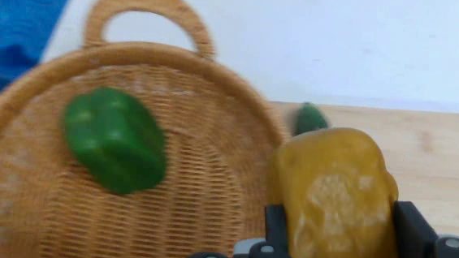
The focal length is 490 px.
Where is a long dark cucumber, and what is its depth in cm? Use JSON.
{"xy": [309, 118], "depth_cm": 44.4}
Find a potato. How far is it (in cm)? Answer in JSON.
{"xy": [336, 210], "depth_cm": 17.7}
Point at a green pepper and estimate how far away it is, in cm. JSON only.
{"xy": [115, 140], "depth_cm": 37.5}
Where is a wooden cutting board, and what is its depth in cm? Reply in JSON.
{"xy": [455, 157], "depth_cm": 47.6}
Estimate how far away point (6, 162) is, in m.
0.416
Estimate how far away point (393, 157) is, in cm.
47.3
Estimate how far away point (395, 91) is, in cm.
51.1
